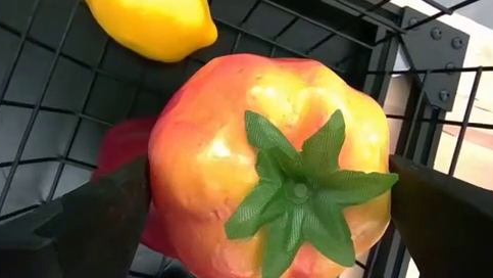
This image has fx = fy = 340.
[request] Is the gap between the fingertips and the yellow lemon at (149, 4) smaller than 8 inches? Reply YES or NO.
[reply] YES
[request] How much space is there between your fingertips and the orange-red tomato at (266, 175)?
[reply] 2.3 centimeters
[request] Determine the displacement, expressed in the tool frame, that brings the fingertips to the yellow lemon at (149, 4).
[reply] left: 5.8 centimeters; up: 5.0 centimeters; forward: 7.9 centimeters
